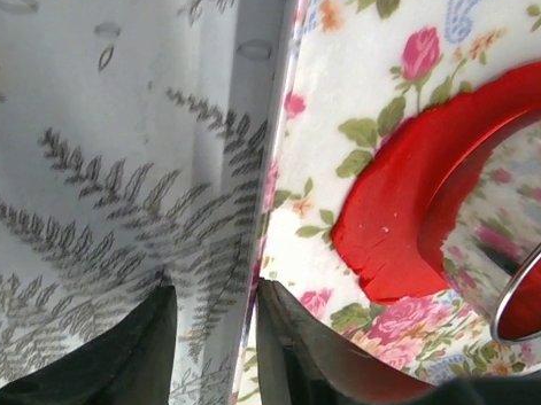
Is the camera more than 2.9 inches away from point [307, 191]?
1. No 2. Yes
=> 2. Yes
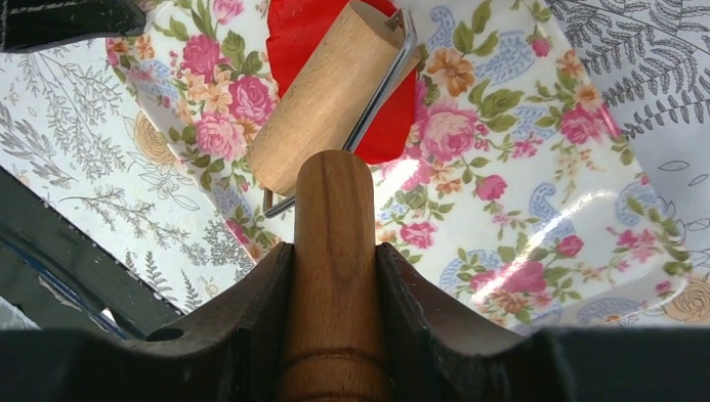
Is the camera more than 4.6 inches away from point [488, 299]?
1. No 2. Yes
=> 2. Yes
